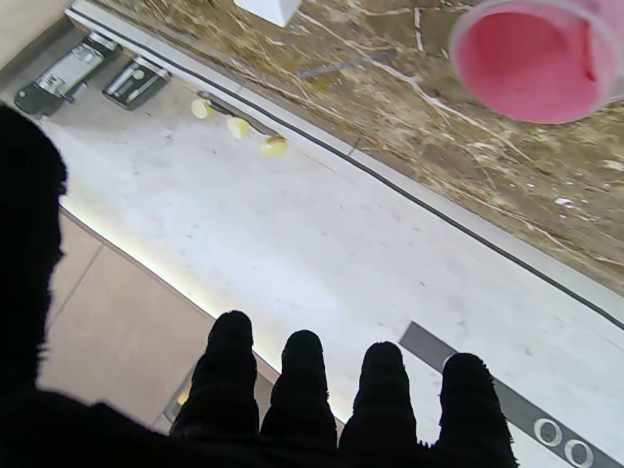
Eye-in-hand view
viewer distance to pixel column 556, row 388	468 mm
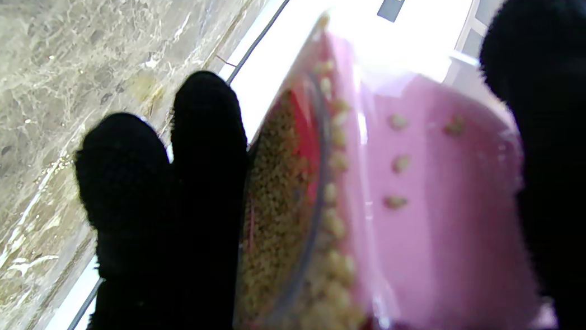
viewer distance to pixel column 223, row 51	496 mm
